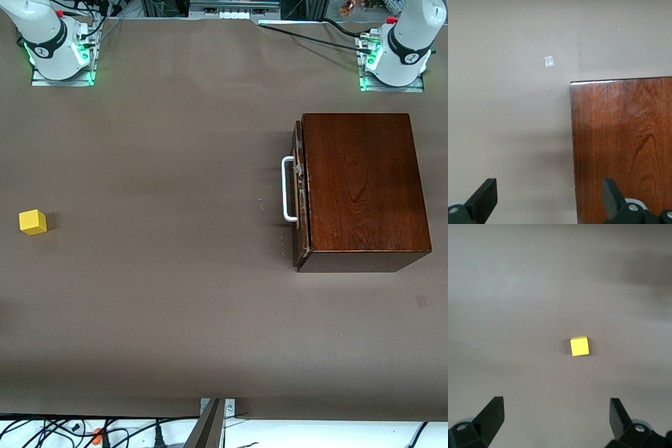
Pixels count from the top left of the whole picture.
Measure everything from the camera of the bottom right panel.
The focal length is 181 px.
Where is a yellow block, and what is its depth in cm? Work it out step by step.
Location: (579, 346)
Opposite edges: (578, 336), (581, 356)
Apparent size = √((581 - 578)² + (356 - 336)²) = 20 px
Real size ≈ 5.8 cm
Depth = focal length · real size / apparent size = 181 · 5.8 / 20 = 52.5 cm
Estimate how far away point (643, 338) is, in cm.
57.3
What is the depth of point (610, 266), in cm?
55.6
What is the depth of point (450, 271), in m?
0.591
